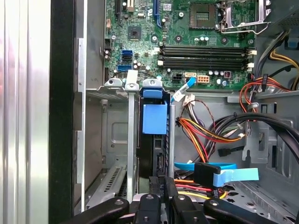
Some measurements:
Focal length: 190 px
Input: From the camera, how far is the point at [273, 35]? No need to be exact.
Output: 31 cm.
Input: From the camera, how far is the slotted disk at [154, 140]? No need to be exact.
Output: 17 cm.
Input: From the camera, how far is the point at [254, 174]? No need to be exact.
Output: 12 cm.
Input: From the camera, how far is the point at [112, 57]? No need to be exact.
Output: 30 cm.
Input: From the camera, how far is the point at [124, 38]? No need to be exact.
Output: 30 cm.
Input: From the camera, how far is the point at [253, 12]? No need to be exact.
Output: 30 cm.
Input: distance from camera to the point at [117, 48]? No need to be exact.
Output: 30 cm.
